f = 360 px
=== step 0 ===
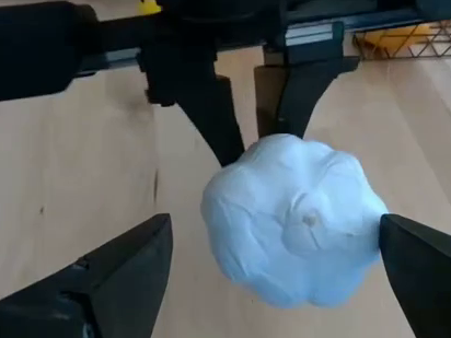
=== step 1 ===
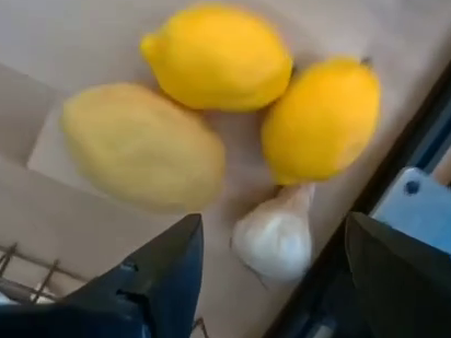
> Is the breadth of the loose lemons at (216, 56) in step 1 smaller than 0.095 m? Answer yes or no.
Yes.
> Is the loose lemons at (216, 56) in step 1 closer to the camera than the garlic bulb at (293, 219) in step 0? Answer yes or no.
No.
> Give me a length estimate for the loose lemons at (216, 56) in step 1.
~0.066 m.
